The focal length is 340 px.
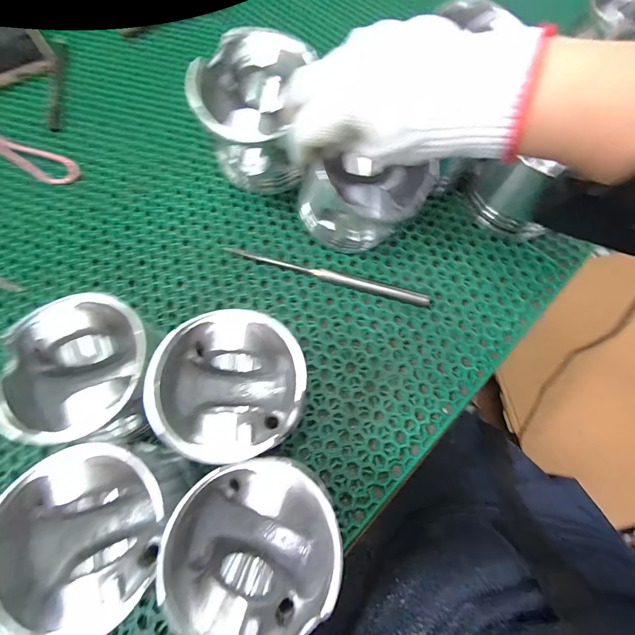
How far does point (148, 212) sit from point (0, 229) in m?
0.139

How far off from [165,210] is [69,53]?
267 millimetres

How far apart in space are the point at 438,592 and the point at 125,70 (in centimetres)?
62.6

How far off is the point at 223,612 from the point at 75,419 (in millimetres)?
129

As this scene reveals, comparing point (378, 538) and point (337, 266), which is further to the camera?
point (378, 538)

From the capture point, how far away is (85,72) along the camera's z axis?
0.394 metres

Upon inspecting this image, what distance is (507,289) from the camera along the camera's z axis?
0.299 meters

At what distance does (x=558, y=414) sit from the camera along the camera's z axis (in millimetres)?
747

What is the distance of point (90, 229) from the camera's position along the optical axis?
32.0 centimetres

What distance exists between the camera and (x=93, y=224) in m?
0.322

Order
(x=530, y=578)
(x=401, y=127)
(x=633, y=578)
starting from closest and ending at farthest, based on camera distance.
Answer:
(x=401, y=127)
(x=530, y=578)
(x=633, y=578)

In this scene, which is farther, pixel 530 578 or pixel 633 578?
pixel 633 578

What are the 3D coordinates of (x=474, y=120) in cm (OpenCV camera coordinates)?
(8.0, -10.0, 17.3)

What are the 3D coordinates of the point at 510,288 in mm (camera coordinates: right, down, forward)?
(170, -25, 299)

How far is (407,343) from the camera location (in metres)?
0.284

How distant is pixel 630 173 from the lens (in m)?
0.161

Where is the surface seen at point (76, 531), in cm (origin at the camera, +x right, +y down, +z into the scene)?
(-14.8, 13.2, 20.9)

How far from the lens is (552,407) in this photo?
29.55 inches

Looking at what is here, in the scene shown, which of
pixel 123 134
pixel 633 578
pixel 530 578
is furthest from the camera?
pixel 123 134

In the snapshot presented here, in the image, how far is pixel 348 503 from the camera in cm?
24.3

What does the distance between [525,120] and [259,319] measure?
175mm
